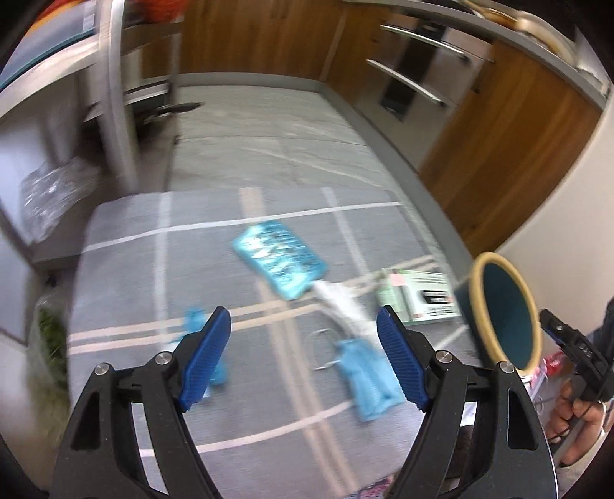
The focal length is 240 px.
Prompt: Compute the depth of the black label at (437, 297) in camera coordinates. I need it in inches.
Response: 10.7 in

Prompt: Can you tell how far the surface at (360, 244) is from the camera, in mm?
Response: 324 mm

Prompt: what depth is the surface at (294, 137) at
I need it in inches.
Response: 35.8 in

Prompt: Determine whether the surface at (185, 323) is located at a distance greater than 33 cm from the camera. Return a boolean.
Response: false

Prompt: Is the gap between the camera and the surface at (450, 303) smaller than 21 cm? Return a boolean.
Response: false

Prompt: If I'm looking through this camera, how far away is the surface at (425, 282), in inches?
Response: 11.0 in

